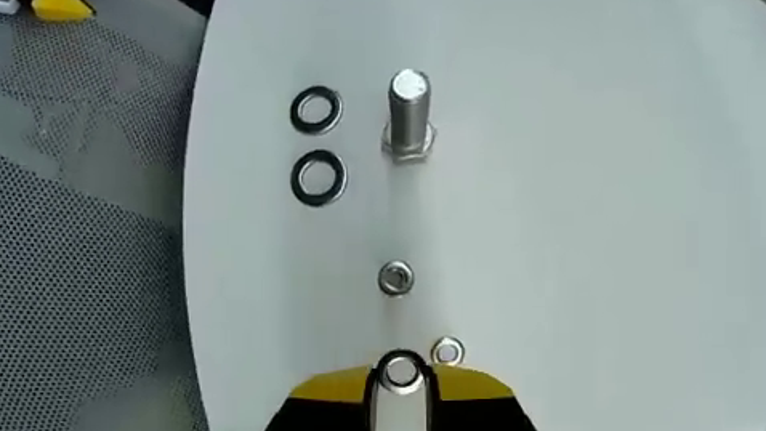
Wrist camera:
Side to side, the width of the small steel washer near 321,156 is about 3.5 cm.
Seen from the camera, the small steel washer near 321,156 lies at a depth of 20.5 cm.
